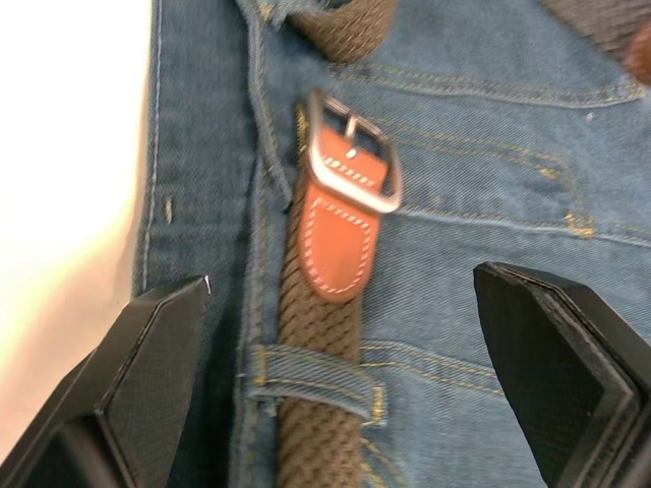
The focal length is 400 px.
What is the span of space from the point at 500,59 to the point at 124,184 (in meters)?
0.205

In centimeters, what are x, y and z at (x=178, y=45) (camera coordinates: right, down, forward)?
(-5.4, -7.2, 14.7)

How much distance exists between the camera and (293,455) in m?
0.100

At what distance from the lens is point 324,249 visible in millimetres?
126

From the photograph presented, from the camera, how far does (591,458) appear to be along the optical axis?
0.201 ft

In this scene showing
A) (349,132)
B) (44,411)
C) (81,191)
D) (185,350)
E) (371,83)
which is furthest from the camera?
(371,83)

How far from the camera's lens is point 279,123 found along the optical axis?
141mm

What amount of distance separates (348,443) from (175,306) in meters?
0.062

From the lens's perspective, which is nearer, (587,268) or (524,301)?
(524,301)

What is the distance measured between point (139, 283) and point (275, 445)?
6.0 cm

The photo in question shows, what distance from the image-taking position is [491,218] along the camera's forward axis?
0.179 metres

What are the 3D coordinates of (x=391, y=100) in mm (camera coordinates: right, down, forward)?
(30, -63, 180)

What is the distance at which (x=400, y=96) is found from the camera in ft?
0.601

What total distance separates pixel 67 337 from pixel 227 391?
0.049m

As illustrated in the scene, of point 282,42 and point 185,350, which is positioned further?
point 282,42

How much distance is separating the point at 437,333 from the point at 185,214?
103 millimetres

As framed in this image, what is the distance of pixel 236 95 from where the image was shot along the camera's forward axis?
0.144 meters

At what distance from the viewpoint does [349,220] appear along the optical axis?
134 millimetres

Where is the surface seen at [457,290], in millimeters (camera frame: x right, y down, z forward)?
(54, 20, 164)

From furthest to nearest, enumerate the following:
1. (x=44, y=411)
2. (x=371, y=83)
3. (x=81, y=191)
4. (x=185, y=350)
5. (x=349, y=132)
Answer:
(x=371, y=83) > (x=349, y=132) > (x=81, y=191) > (x=185, y=350) > (x=44, y=411)

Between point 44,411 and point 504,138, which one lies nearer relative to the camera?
point 44,411

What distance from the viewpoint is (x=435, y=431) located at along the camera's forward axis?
14.4 cm

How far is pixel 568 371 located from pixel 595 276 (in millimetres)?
163
